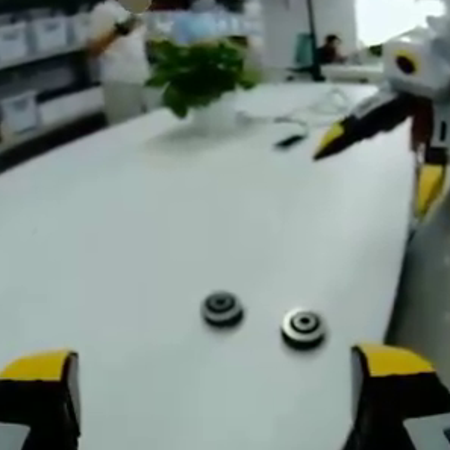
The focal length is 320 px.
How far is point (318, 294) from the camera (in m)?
0.337
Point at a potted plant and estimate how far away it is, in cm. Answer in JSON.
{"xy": [194, 75], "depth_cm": 88.8}
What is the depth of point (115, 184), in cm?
72.7
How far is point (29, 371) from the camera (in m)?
0.080
